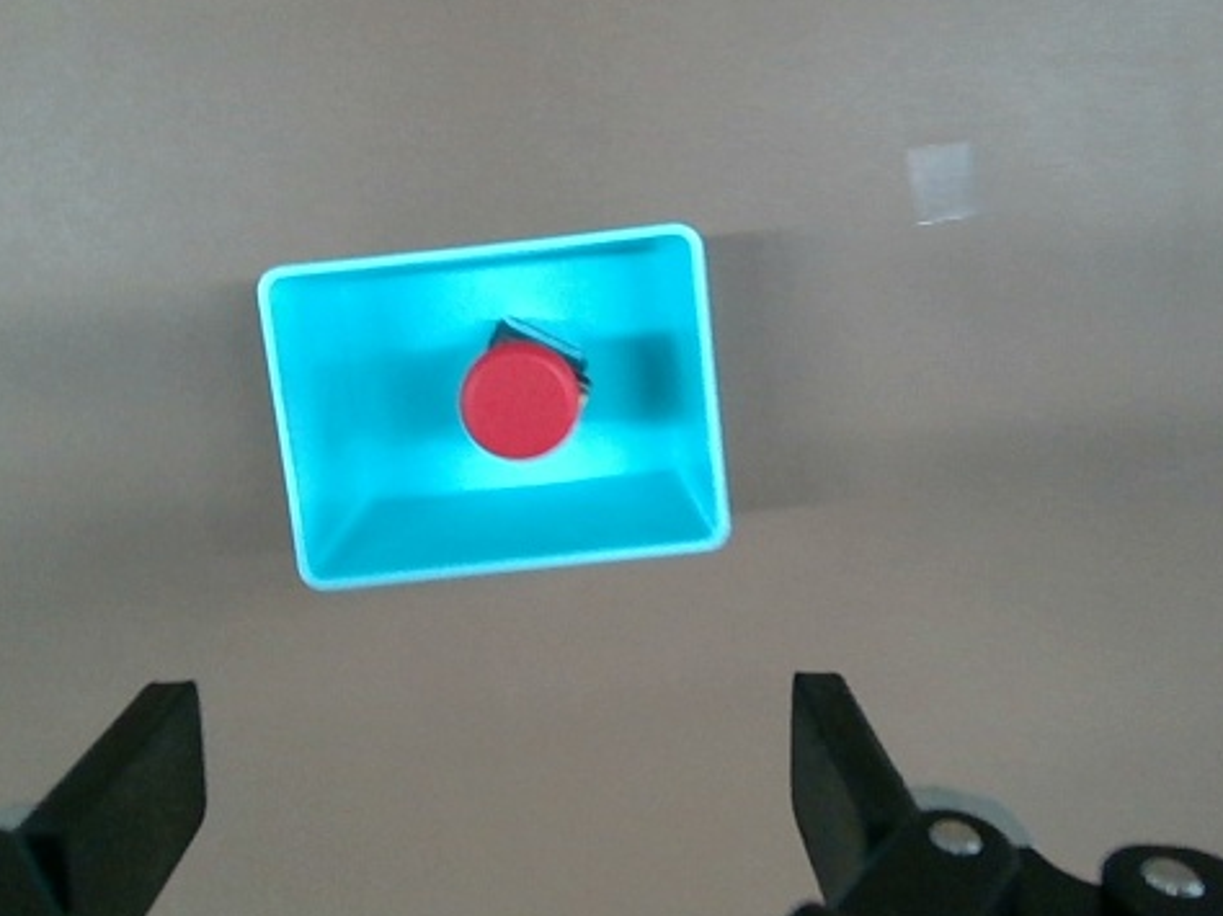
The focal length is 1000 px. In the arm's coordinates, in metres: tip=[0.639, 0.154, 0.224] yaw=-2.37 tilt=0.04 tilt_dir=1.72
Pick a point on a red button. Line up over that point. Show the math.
Red button: at (519, 396)
Spot straight below the gripper: (546, 451)
Gap right in the picture ≈ -0.009 m
Gap up in the picture ≈ 0.018 m
Picture right, in the arm's axes = (cos(yaw), sin(yaw)) = (cos(-2.37), sin(-2.37)) = (-0.717, -0.697)
Picture up, in the arm's axes = (-sin(yaw), cos(yaw)) = (0.697, -0.717)
Move = gap right × picture right + gap up × picture up = -0.009 × (-0.717, -0.697) + 0.018 × (0.697, -0.717) = (0.019, -0.007) m
Target = tip + move = (0.639, 0.154) + (0.019, -0.007) = (0.658, 0.147) m
Distance to move = √(0.019² + (-0.007)²) = 0.02025 m
Already lined up (within 0.02 m)? 0.02025 ≥ 0.02, so no
